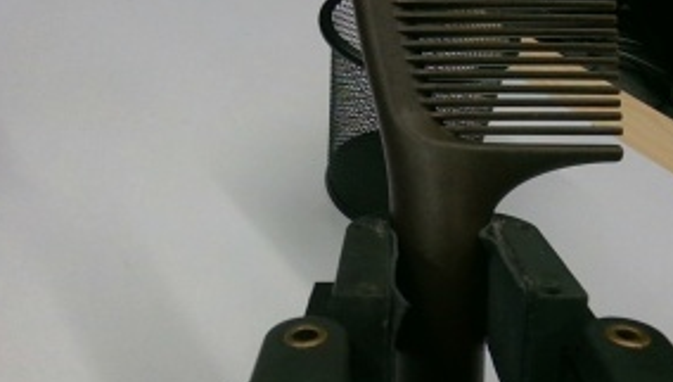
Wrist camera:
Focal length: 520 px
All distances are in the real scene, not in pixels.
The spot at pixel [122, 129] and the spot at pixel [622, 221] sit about 300 millimeters from each other.
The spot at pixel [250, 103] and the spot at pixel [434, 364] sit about 293 millimeters from each other.
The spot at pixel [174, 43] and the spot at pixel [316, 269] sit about 232 millimeters from each other.
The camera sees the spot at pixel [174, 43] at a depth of 398 millimeters.
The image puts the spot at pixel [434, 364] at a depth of 79 millimeters.
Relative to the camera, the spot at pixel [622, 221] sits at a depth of 280 millimeters.
